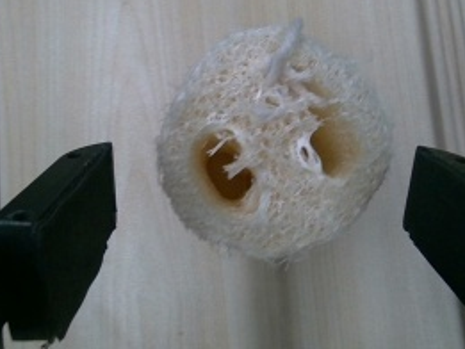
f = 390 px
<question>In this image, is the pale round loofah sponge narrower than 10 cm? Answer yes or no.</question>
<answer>Yes</answer>
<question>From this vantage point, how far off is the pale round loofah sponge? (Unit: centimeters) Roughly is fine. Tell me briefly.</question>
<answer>10 cm from the camera.</answer>
